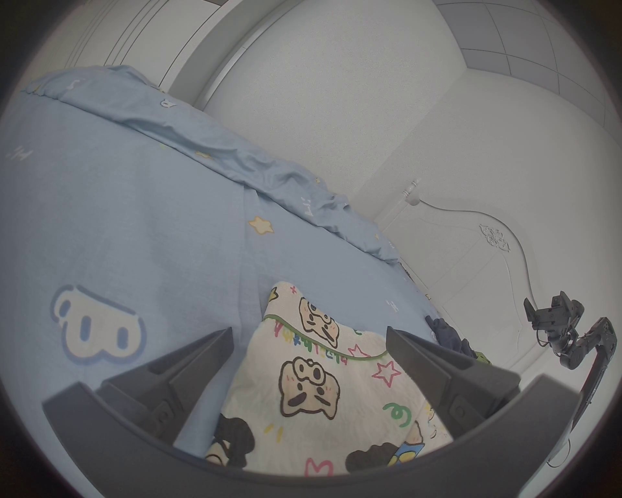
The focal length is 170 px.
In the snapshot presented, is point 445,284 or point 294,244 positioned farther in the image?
point 445,284

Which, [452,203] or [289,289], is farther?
[452,203]

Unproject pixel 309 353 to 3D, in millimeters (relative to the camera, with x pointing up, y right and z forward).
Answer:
(-76, -1, 111)

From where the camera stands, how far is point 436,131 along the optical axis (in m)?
1.10

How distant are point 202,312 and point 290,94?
56.12 inches

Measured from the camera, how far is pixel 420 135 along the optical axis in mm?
1232

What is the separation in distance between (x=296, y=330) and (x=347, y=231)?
0.39 meters

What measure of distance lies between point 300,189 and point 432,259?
0.96 meters

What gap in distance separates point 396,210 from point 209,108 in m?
1.56

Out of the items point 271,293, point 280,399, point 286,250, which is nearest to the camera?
point 280,399

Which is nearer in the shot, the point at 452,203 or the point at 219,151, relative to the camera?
the point at 219,151

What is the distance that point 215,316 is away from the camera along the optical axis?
90 millimetres

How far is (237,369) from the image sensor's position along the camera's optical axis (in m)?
0.08

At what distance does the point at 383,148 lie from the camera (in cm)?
140.5

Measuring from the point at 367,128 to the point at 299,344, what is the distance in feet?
5.53

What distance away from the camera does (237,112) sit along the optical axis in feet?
3.01

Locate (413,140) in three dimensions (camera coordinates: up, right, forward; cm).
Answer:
(103.7, 98.6, 127.8)

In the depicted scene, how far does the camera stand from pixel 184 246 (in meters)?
0.11

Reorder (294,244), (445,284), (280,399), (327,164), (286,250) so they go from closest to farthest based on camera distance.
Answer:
(280,399)
(286,250)
(294,244)
(445,284)
(327,164)

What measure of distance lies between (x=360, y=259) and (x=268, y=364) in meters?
0.38

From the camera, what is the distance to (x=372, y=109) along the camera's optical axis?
113.2 cm

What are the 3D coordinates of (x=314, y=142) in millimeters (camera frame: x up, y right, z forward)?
(866, 33, 1235)

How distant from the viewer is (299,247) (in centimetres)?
24.4
